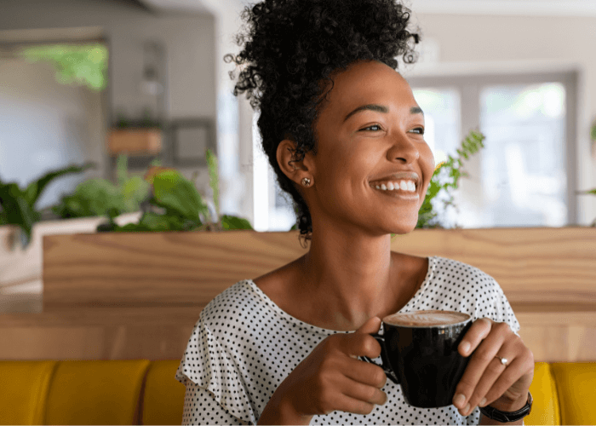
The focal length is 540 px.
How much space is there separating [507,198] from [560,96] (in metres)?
1.33

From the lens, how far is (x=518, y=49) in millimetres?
6148

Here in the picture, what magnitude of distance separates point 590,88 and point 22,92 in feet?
26.9

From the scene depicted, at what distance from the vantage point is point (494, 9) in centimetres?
610

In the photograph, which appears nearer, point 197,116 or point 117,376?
point 117,376

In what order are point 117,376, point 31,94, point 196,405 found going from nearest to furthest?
1. point 196,405
2. point 117,376
3. point 31,94

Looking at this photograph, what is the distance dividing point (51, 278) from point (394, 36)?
1.00 m

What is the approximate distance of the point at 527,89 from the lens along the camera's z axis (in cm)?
636

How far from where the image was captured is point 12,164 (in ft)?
28.2

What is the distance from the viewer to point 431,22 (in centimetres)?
633

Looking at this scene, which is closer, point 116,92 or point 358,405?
point 358,405

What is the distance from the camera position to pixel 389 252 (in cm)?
91

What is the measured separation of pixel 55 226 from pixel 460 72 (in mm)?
5408

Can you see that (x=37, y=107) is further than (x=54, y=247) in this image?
Yes

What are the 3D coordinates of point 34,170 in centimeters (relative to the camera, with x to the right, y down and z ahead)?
(-433, -69, 882)

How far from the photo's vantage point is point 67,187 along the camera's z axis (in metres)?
8.14

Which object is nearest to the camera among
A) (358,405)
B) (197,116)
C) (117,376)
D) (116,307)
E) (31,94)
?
(358,405)

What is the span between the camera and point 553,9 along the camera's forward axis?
6.05 meters

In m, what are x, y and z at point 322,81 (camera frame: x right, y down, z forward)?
(0.04, -0.21, 0.86)

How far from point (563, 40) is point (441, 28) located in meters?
1.39

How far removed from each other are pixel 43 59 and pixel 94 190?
22.1ft

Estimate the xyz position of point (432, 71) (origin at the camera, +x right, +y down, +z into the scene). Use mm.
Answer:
(1604, -1685, 6379)

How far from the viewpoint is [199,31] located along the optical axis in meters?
6.02
